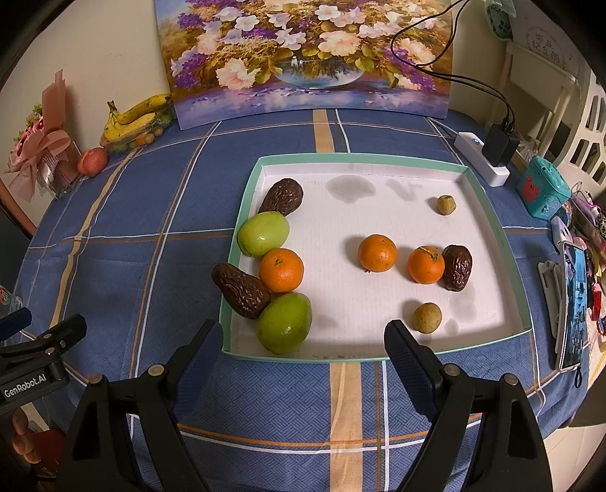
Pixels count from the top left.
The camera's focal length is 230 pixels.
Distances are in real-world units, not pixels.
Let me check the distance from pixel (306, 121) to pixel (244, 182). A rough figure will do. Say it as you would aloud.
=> eighteen centimetres
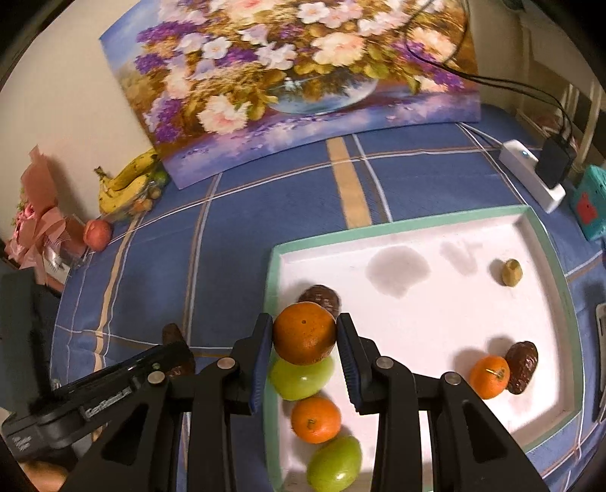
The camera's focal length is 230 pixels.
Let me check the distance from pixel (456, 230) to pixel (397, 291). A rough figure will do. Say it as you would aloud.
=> nine centimetres
